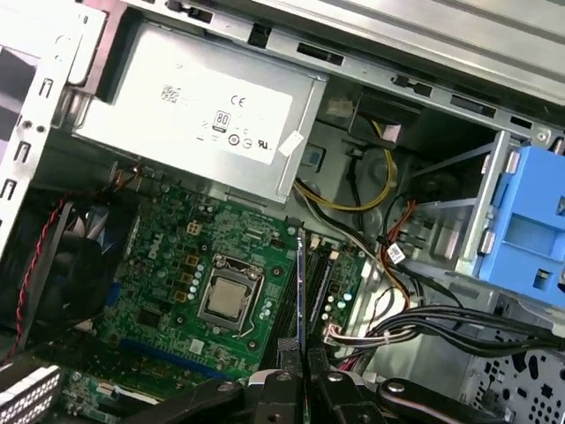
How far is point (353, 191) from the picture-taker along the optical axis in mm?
353

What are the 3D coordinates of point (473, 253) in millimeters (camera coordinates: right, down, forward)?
(109, 21, 197)

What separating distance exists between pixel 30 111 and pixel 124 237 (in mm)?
127

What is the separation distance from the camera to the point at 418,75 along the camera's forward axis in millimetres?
195

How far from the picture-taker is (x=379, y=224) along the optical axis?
356mm

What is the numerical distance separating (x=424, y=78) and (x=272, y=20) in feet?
0.30

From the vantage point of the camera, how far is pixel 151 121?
205 mm

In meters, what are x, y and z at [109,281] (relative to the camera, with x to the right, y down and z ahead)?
(-0.143, 0.055, 0.291)

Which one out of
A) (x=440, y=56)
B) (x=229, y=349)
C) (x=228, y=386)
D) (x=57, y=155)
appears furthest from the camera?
(x=229, y=349)

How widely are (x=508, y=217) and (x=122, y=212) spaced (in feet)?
0.88

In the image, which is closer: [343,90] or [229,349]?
[343,90]

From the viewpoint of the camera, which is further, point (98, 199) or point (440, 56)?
point (98, 199)

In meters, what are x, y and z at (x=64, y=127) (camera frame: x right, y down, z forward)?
(-0.127, -0.052, 0.205)

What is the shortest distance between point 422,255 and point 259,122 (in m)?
0.23

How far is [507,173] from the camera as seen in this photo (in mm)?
200

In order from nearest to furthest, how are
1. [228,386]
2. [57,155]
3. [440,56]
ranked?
[228,386] < [440,56] < [57,155]

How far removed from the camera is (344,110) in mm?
271

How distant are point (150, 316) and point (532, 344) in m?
0.32

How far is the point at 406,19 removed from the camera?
0.19m

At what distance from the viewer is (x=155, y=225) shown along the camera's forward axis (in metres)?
0.34

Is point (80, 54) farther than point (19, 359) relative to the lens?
No

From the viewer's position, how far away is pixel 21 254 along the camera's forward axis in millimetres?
200

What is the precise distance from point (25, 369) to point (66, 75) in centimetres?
22.7
